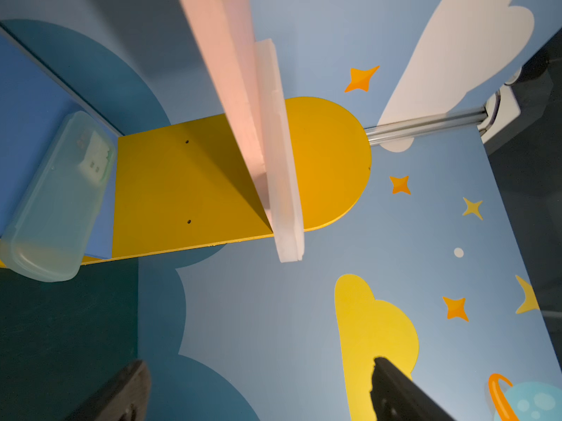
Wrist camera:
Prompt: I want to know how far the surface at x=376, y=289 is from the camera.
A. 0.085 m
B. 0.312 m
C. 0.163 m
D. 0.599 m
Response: D

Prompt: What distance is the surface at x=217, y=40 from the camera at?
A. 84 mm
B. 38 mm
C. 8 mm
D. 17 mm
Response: A

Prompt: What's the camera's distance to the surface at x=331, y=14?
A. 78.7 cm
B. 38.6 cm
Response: B

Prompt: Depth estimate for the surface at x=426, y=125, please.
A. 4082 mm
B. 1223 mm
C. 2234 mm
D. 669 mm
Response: D

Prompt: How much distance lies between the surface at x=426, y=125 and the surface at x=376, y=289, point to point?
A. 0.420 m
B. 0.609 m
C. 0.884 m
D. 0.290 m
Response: A

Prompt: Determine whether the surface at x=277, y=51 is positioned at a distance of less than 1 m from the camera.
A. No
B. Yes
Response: B

